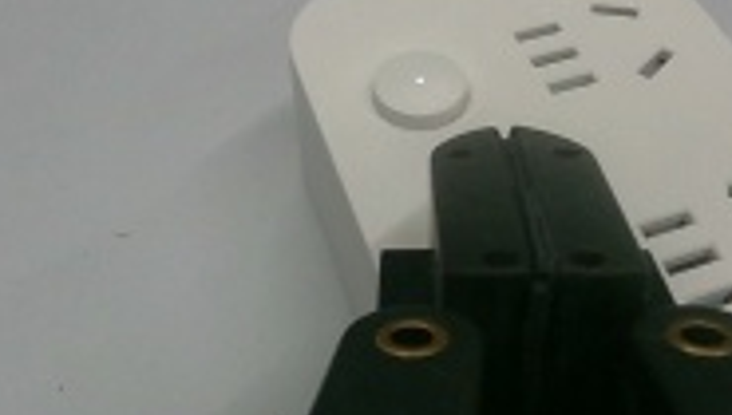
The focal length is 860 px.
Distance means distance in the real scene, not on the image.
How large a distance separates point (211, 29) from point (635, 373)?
0.480 ft

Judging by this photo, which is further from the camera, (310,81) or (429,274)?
(310,81)

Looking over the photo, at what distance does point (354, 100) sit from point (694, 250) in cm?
5.5

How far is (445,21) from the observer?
14.3 cm

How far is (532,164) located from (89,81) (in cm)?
11.8

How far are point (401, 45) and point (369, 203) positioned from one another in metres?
0.04

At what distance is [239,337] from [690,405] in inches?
3.61

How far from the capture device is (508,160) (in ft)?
0.34

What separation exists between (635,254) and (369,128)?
5.5 cm

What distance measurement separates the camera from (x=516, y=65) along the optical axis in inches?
5.32

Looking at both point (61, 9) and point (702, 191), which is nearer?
point (702, 191)

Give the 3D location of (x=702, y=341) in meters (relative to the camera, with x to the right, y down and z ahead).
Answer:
(0.031, 0.012, 0.075)

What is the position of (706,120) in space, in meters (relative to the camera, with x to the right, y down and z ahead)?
(0.051, -0.013, 0.125)

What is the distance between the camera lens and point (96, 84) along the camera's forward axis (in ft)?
0.61

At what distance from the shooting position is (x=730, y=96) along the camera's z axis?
0.13m

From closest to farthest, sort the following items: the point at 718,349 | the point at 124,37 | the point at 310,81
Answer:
the point at 718,349
the point at 310,81
the point at 124,37

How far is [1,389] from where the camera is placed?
0.466ft

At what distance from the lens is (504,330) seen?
3.22 inches

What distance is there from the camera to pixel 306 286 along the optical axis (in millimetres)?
149

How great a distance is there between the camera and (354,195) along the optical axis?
12.0 cm

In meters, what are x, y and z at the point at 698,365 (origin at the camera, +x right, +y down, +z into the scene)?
(0.028, 0.013, 0.070)

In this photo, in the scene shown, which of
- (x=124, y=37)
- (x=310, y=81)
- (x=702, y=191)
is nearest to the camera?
(x=702, y=191)

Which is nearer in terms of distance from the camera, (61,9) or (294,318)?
(294,318)
